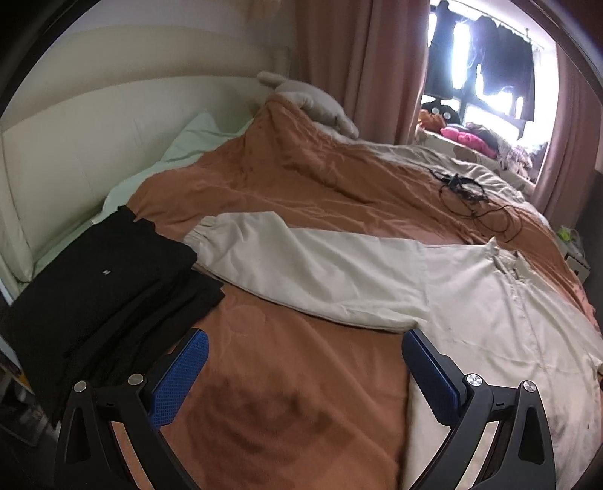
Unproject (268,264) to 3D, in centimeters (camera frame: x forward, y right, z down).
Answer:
(41.5, -6.1, 0.4)

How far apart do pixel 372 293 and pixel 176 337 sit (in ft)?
1.05

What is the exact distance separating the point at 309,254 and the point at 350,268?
8.6 cm

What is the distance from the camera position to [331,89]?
1.30m

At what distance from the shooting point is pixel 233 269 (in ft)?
1.29

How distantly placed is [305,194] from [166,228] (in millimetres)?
412

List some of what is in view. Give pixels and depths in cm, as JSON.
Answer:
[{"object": "orange bedspread", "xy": [286, 377], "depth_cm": 26.4}, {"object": "sleeve", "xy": [301, 271], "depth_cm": 41.1}]

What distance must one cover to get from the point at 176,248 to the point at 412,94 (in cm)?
163.4

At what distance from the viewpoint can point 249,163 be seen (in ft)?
2.51

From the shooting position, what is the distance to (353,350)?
0.31 m

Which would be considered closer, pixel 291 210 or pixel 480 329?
pixel 480 329

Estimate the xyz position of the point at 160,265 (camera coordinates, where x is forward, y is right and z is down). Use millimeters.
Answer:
(282, -200, 4)

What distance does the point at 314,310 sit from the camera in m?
0.35

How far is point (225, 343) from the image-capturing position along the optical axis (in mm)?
292

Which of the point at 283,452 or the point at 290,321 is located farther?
the point at 290,321

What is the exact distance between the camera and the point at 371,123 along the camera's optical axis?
135.8cm

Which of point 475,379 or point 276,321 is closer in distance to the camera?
point 475,379

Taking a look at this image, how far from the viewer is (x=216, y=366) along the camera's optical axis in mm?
264
